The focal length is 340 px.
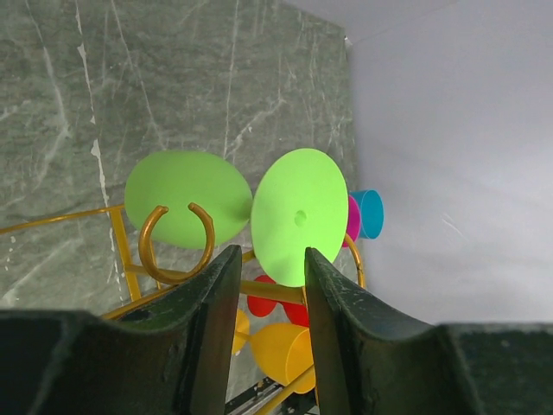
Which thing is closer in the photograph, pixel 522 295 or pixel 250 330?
pixel 250 330

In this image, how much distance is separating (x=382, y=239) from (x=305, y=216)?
732mm

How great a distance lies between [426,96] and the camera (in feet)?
2.456

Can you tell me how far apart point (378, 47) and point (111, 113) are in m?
0.656

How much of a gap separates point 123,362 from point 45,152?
42.9 cm

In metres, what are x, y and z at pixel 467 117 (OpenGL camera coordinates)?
(0.398, 0.192, -0.696)

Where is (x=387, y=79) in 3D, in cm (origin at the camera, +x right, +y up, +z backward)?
(26.8, 31.1, -80.6)

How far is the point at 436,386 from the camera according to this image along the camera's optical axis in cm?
3.6

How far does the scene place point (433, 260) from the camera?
2.566ft

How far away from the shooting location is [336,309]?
0.082m

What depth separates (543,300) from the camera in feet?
2.107

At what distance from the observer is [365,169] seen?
2.874ft

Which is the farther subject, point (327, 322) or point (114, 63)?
point (114, 63)

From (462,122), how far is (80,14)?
2.295ft

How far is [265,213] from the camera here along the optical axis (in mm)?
165

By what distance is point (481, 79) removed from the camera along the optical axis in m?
0.669

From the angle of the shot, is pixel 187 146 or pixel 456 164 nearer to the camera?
pixel 187 146

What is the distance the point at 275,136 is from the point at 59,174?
0.371 m

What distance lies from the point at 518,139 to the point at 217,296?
74.6 centimetres

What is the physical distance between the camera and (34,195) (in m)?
0.375

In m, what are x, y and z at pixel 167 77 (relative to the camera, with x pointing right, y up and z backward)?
(-0.159, 0.193, -0.491)

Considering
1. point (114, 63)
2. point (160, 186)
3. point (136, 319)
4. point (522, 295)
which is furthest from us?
point (522, 295)

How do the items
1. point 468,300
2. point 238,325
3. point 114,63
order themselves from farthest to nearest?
1. point 468,300
2. point 238,325
3. point 114,63
